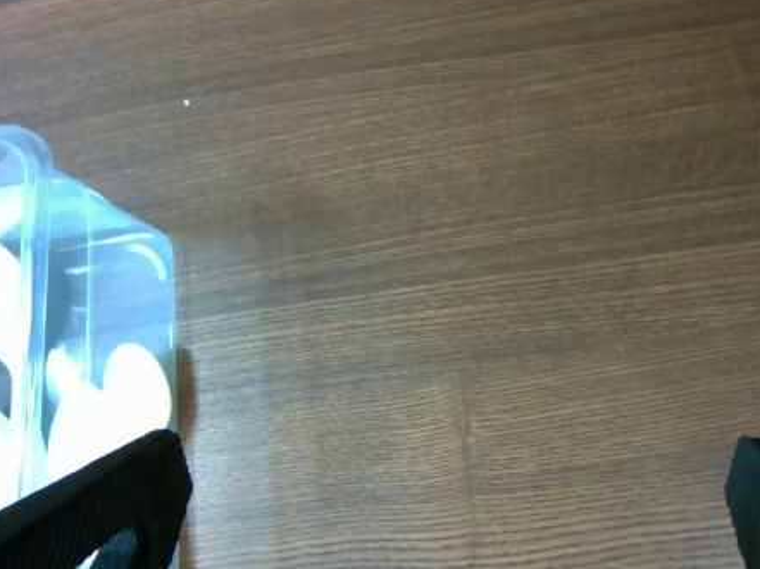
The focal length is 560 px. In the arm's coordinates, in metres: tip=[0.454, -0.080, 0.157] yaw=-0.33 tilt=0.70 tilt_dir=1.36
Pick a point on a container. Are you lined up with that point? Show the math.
Container: pixel (61, 287)
Where the gripper would land if it went straight down: (491, 428)
Error right in the image ≈ -0.228 m
Error up in the image ≈ 0.068 m
Image right, in the arm's axes = (cos(yaw), sin(yaw)) = (cos(-0.33), sin(-0.33)) = (0.946, -0.324)
Image up, in the arm's axes = (-sin(yaw), cos(yaw)) = (0.324, 0.946)
Move = error right · image right + error up · image up = -0.228 · (0.946, -0.324) + 0.068 · (0.324, 0.946) = (-0.194, 0.138) m
New position = tip + move = (0.454, -0.080) + (-0.194, 0.138) = (0.260, 0.058) m
Distance to move = √((-0.194)² + 0.138²) = 0.238 m
Lined up (within 0.02 m)? 0.238 ≥ 0.02, so no
